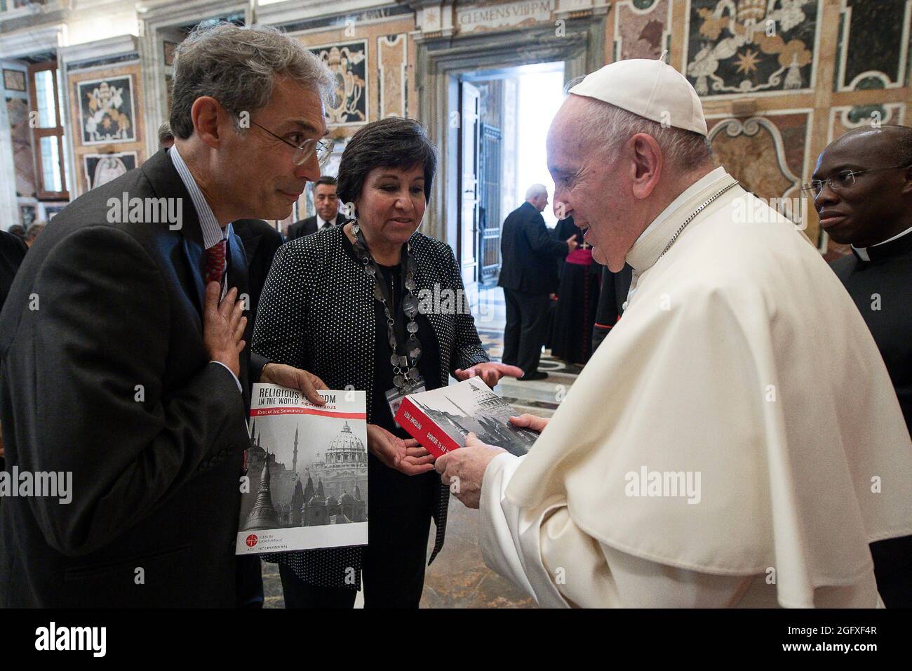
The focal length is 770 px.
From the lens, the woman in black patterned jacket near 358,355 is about 152 cm away.
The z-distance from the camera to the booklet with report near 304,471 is 130 cm.
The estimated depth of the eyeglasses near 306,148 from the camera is 123 cm.
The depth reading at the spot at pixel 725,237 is 110 cm.
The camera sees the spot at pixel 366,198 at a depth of 156 cm.
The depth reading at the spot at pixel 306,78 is 122 cm.
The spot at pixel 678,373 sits 104 cm from the camera.
